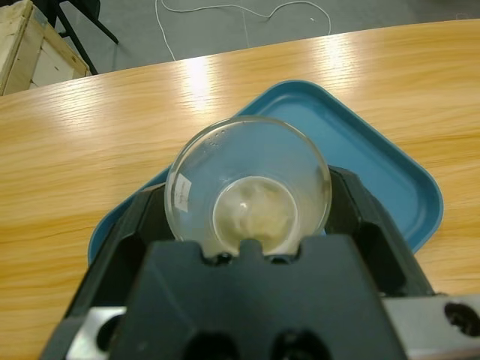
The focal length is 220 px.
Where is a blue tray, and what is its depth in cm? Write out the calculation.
Location: (375, 150)
Edges: (266, 91), (439, 224)
Apparent size = sqrt((439 - 266)**2 + (224 - 91)**2) = 218 px
Physical size ~ 16.9 cm
Distance from the camera = focal length * physical size / apparent size = 220 * 16.9 / 218 = 17.1 cm
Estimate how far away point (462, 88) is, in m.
0.196
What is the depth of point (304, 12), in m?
1.239
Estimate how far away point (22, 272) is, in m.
0.185
